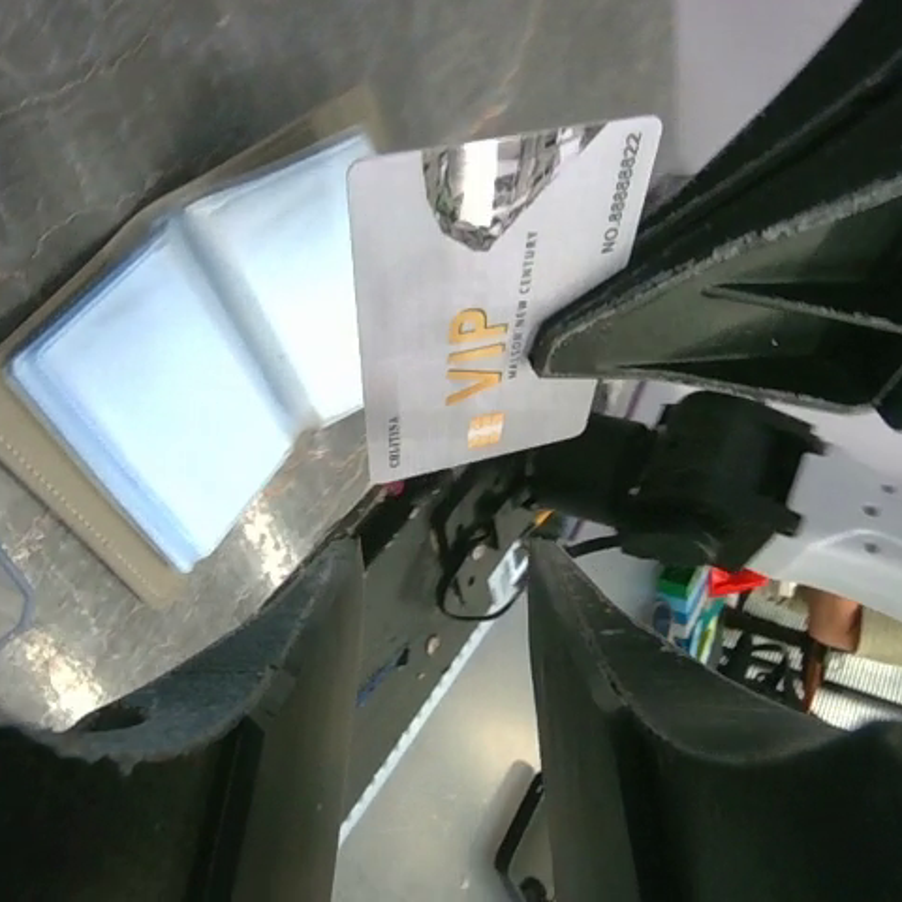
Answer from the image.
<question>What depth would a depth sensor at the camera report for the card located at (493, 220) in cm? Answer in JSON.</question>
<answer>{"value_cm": 13.9}</answer>
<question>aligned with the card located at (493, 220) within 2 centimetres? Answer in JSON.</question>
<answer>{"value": false}</answer>
